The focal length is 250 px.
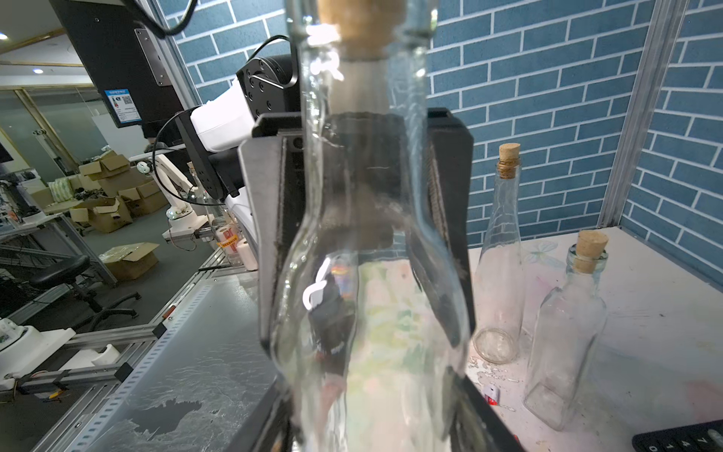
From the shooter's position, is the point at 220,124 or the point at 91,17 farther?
the point at 91,17

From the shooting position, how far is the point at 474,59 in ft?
1.853

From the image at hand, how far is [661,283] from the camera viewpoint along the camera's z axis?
0.511 m

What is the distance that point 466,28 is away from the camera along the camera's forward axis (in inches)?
21.27

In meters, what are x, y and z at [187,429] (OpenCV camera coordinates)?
(-0.318, 0.325, 0.452)

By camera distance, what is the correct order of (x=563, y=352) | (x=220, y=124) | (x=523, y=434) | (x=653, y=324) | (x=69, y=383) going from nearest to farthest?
(x=563, y=352), (x=220, y=124), (x=523, y=434), (x=653, y=324), (x=69, y=383)

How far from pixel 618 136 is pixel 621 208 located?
0.619 feet

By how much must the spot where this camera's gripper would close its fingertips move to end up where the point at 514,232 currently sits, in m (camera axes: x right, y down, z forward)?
(0.196, -0.052, 0.240)

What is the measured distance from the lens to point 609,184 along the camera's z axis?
0.688 metres

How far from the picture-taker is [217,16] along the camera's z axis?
21.31 inches

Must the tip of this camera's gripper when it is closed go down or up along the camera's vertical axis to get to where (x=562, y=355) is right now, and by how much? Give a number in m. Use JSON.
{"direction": "down", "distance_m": 0.079}

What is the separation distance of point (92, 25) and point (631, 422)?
3.835 feet

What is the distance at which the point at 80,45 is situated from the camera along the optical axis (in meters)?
0.533

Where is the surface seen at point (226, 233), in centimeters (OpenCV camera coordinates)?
(-49.0, -0.3, 90.0)

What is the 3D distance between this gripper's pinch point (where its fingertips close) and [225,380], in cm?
56.1

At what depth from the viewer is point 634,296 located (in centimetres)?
50.0

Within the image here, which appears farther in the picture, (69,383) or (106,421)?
(69,383)

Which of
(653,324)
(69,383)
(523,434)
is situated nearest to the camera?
(523,434)

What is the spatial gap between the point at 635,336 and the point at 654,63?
0.547m

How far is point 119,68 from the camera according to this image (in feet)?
1.912

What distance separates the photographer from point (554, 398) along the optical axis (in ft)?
1.119

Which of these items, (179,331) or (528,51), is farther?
(179,331)

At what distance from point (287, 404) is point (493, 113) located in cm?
71.3

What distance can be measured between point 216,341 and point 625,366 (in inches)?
31.68

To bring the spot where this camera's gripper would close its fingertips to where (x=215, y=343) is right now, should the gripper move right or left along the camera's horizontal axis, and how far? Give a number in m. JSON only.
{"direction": "left", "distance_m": 0.359}

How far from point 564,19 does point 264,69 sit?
0.650m

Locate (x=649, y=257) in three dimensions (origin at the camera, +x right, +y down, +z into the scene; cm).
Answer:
(64.6, 4.9, 57.4)
